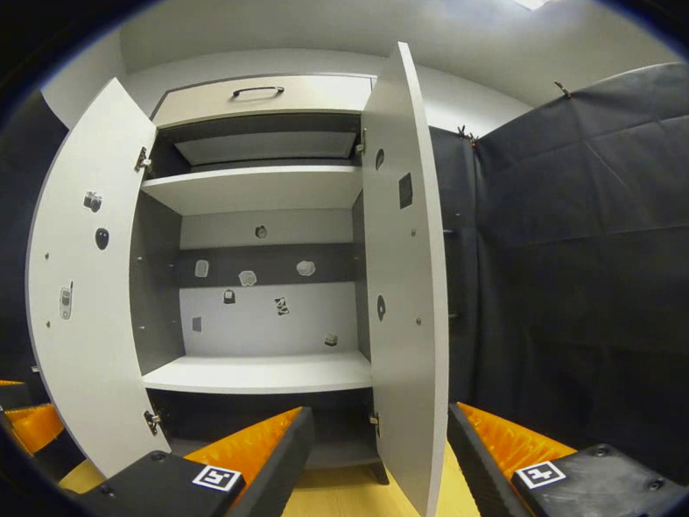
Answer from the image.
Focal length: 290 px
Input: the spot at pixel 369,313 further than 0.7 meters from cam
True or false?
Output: False
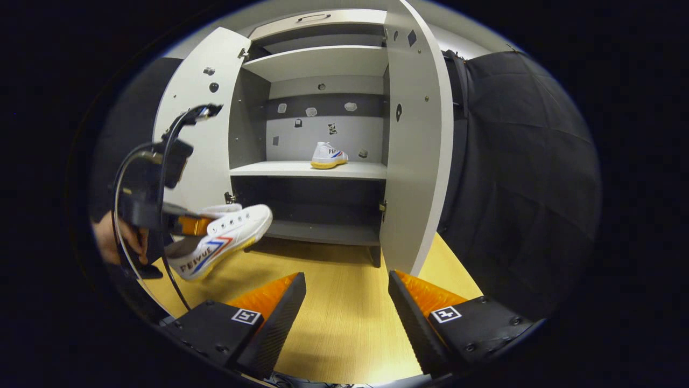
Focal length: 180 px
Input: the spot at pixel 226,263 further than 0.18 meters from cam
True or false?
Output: True
